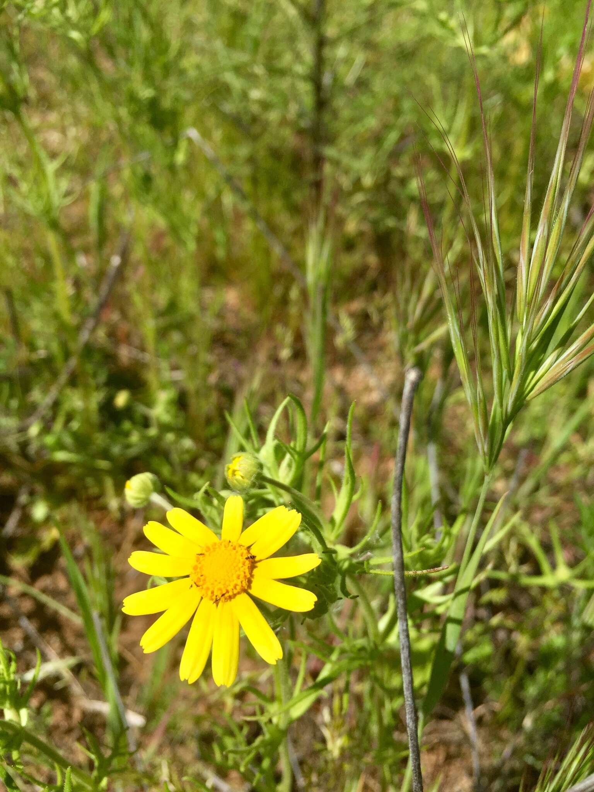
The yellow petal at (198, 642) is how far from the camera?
approximately 6 inches
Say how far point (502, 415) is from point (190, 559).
approximately 2 inches
